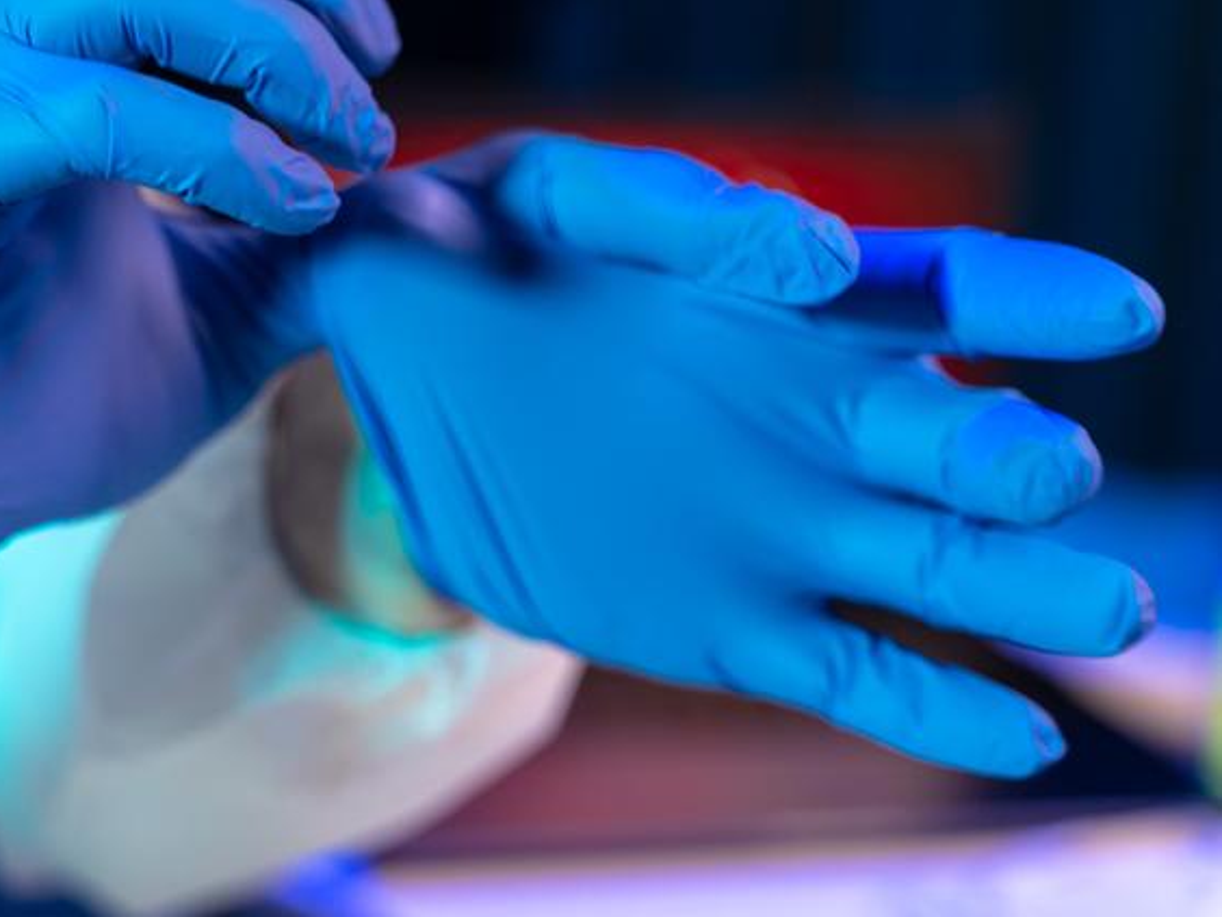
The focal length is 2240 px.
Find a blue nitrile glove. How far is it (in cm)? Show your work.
Pixel: (726, 432)
Edge pixels: (317, 276), (1149, 601)
Apparent size = √((1149 - 317)² + (601 - 276)²) = 893 px
Real size ≈ 18.5 cm
Distance = focal length · real size / apparent size = 2240 · 18.5 / 893 = 46.4 cm
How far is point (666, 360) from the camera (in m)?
0.470
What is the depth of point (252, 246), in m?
0.483
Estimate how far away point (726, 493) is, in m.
0.468
